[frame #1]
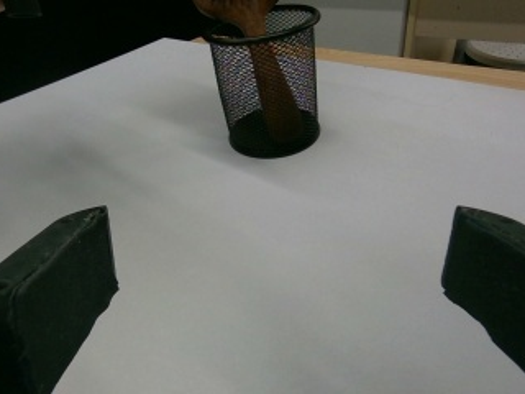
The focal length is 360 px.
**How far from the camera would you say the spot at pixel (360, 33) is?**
~146.9 cm

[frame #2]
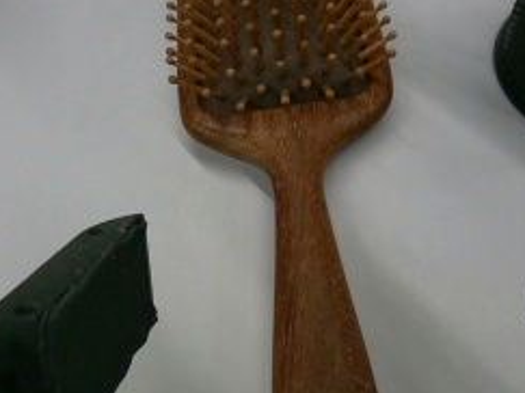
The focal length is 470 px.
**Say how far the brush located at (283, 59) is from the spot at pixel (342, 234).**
~6.8 cm

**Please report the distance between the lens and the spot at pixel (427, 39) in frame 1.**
~148.5 cm

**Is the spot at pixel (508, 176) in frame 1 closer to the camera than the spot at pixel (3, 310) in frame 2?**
no

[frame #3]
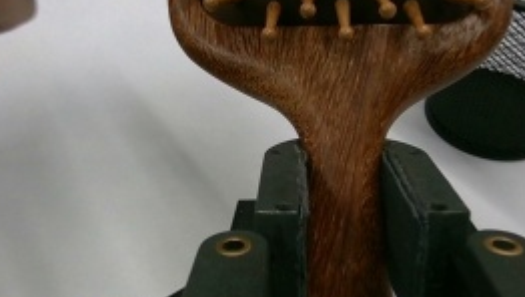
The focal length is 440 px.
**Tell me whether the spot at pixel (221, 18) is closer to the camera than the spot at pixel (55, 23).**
yes

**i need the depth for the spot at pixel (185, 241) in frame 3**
~22.7 cm

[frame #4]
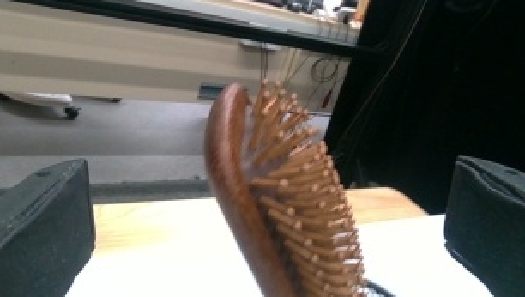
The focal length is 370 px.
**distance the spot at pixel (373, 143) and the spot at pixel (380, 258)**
~113.0 cm

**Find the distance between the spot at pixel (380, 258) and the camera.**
~43.6 cm

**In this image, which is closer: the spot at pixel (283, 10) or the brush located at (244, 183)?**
the brush located at (244, 183)

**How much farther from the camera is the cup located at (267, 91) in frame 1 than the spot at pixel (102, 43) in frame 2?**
4.5 cm

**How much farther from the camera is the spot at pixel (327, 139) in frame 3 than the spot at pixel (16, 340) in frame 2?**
2.2 cm

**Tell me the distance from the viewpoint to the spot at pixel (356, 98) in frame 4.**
~145.6 cm

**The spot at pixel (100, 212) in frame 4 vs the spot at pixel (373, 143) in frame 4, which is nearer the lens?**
the spot at pixel (100, 212) in frame 4

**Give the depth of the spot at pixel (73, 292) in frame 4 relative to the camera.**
~27.6 cm

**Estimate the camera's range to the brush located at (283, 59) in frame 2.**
~17.5 cm

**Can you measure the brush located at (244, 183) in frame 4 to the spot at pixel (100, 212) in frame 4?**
~31.7 cm

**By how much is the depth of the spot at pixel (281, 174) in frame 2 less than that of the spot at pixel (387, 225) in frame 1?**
6.5 cm

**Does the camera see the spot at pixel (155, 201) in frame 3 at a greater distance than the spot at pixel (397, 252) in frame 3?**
yes

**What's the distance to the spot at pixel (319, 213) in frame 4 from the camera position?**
~13.3 cm

